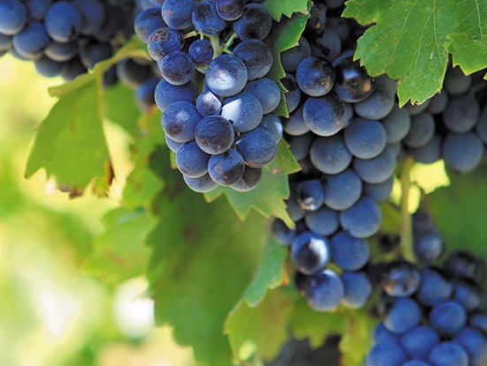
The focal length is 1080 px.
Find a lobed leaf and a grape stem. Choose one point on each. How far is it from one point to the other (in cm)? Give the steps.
Lobed leaf: at (201, 268), depth ≈ 48.1 cm
Grape stem: at (406, 211), depth ≈ 44.8 cm
Difference across the image ≈ 8.9 cm
Depth difference = 48.1 - 44.8 = 3.3 cm
Straight-line distance = √(difference across the image² + depth difference²) = √(8.9² + 3.3²) = 9.5 cm
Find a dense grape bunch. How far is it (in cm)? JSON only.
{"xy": [210, 29], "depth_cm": 36.7}
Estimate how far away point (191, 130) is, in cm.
35.1
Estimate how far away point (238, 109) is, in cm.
35.3
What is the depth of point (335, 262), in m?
0.434
